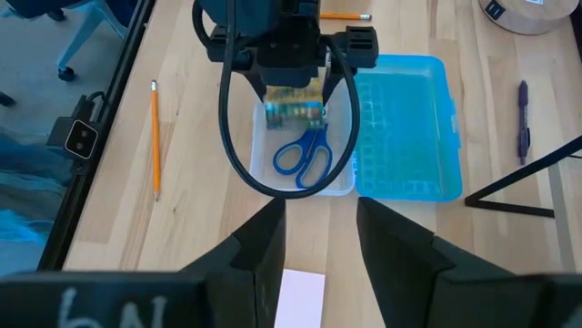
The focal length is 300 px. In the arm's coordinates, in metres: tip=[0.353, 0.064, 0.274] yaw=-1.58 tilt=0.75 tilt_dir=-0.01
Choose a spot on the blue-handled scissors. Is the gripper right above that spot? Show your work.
Blue-handled scissors: pixel (305, 157)
Going straight down, the gripper lands at: (298, 264)
Error right in the picture ≈ 0.011 m
Error up in the picture ≈ 0.139 m
Picture right, in the arm's axes = (cos(yaw), sin(yaw)) = (cos(-1.58), sin(-1.58)) = (-0.009, -1.000)
Picture up, in the arm's axes = (-sin(yaw), cos(yaw)) = (1.000, -0.009)
Move = error right * picture right + error up * picture up = 0.011 * (-0.009, -1.000) + 0.139 * (1.000, -0.009) = (0.139, -0.012) m
Goal = tip + move = (0.353, 0.064) + (0.139, -0.012) = (0.492, 0.052) m
Length of the move = sqrt(0.139^2 + (-0.012)^2) = 0.140 m
Lined up (within 0.02 m)? 0.140 >= 0.02, so no
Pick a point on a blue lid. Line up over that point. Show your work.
Blue lid: pixel (405, 128)
Going straight down, the gripper lands at: (298, 264)
Error right in the picture ≈ 0.155 m
Error up in the picture ≈ 0.184 m
Picture right, in the arm's axes = (cos(yaw), sin(yaw)) = (cos(-1.58), sin(-1.58)) = (-0.009, -1.000)
Picture up, in the arm's axes = (-sin(yaw), cos(yaw)) = (1.000, -0.009)
Move = error right * picture right + error up * picture up = 0.155 * (-0.009, -1.000) + 0.184 * (1.000, -0.009) = (0.183, -0.157) m
Goal = tip + move = (0.353, 0.064) + (0.183, -0.157) = (0.536, -0.093) m
Length of the move = sqrt(0.183^2 + (-0.157)^2) = 0.241 m
Lined up before moving (within 0.02 m)? 0.241 >= 0.02, so no
